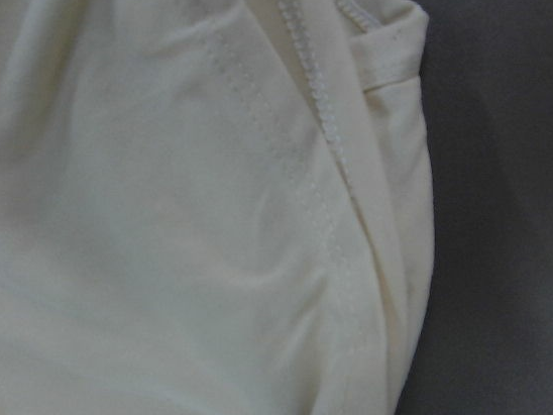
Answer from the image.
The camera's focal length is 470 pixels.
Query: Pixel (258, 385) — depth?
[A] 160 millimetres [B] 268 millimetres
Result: [A]
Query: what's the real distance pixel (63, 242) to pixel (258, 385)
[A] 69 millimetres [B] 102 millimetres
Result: [B]
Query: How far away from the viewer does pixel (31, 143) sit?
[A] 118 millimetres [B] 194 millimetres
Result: [B]
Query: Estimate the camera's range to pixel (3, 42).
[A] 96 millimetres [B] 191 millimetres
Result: [B]
